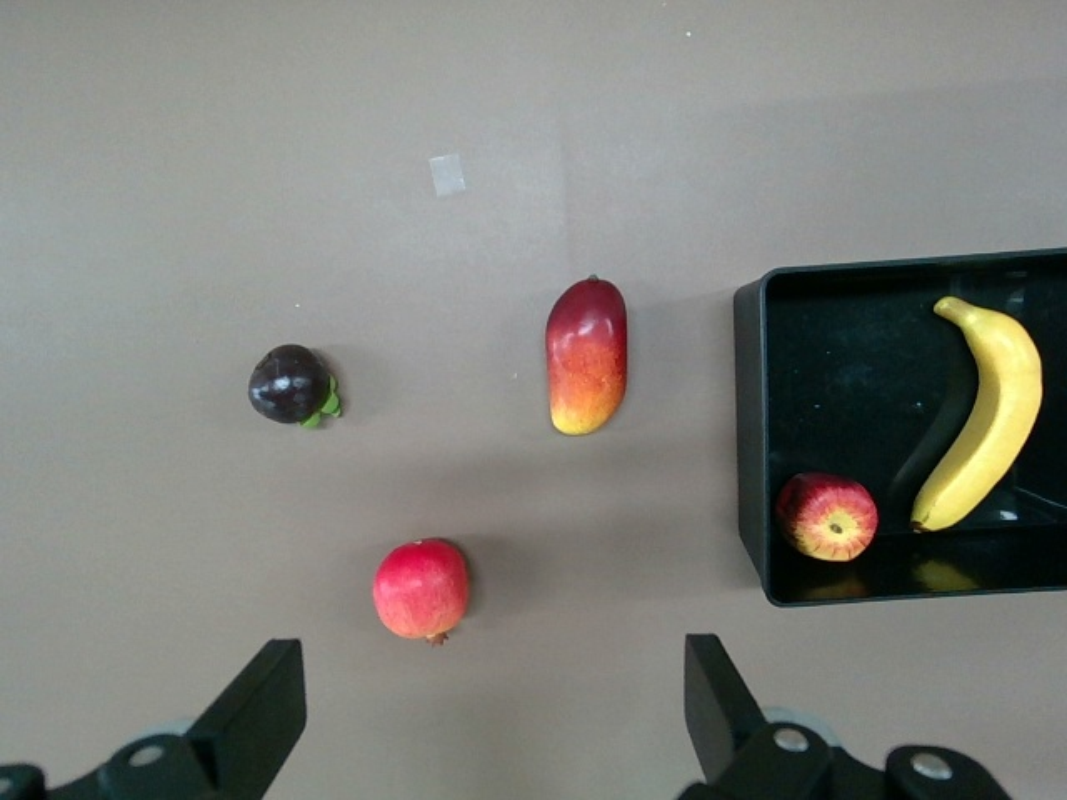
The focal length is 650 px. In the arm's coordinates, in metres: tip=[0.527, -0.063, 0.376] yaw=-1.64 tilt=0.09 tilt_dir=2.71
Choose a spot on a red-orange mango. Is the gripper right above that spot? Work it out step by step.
Red-orange mango: pixel (587, 357)
Spot straight below the gripper: (540, 404)
Offset right in the picture ≈ 0.037 m
Offset up in the picture ≈ 0.045 m
Picture right, in the arm's axes = (cos(yaw), sin(yaw)) = (cos(-1.64), sin(-1.64)) = (-0.069, -0.998)
Picture up, in the arm's axes = (-sin(yaw), cos(yaw)) = (0.998, -0.069)
Move = offset right × picture right + offset up × picture up = 0.037 × (-0.069, -0.998) + 0.045 × (0.998, -0.069) = (0.042, -0.040) m
Target = tip + move = (0.527, -0.063) + (0.042, -0.040) = (0.569, -0.103) m
Distance to move = √(0.042² + (-0.040)²) = 0.058 m
Lined up (within 0.02 m)? 0.058 ≥ 0.02, so no
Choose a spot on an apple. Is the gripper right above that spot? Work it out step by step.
Apple: pixel (826, 515)
Spot straight below the gripper: (540, 404)
Offset right in the picture ≈ 0.217 m
Offset up in the picture ≈ -0.078 m
Picture right, in the arm's axes = (cos(yaw), sin(yaw)) = (cos(-1.64), sin(-1.64)) = (-0.069, -0.998)
Picture up, in the arm's axes = (-sin(yaw), cos(yaw)) = (0.998, -0.069)
Move = offset right × picture right + offset up × picture up = 0.217 × (-0.069, -0.998) + (-0.078) × (0.998, -0.069) = (-0.093, -0.211) m
Target = tip + move = (0.527, -0.063) + (-0.093, -0.211) = (0.434, -0.274) m
Distance to move = √((-0.093)² + (-0.211)²) = 0.231 m
Lined up (within 0.02 m)? 0.231 ≥ 0.02, so no
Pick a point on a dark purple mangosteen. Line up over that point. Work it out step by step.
Dark purple mangosteen: pixel (292, 384)
Spot straight below the gripper: (540, 404)
Offset right in the picture ≈ -0.187 m
Offset up in the picture ≈ 0.027 m
Picture right, in the arm's axes = (cos(yaw), sin(yaw)) = (cos(-1.64), sin(-1.64)) = (-0.069, -0.998)
Picture up, in the arm's axes = (-sin(yaw), cos(yaw)) = (0.998, -0.069)
Move = offset right × picture right + offset up × picture up = -0.187 × (-0.069, -0.998) + 0.027 × (0.998, -0.069) = (0.040, 0.185) m
Target = tip + move = (0.527, -0.063) + (0.040, 0.185) = (0.567, 0.122) m
Distance to move = √(0.040² + 0.185²) = 0.189 m
Lined up to begin with (within 0.02 m)? 0.189 ≥ 0.02, so no
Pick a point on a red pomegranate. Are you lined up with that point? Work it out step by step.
Red pomegranate: pixel (420, 590)
Spot straight below the gripper: (540, 404)
Offset right in the picture ≈ -0.094 m
Offset up in the picture ≈ -0.134 m
Picture right, in the arm's axes = (cos(yaw), sin(yaw)) = (cos(-1.64), sin(-1.64)) = (-0.069, -0.998)
Picture up, in the arm's axes = (-sin(yaw), cos(yaw)) = (0.998, -0.069)
Move = offset right × picture right + offset up × picture up = -0.094 × (-0.069, -0.998) + (-0.134) × (0.998, -0.069) = (-0.127, 0.103) m
Target = tip + move = (0.527, -0.063) + (-0.127, 0.103) = (0.400, 0.040) m
Distance to move = √((-0.127)² + 0.103²) = 0.164 m
Lined up (within 0.02 m)? 0.164 ≥ 0.02, so no
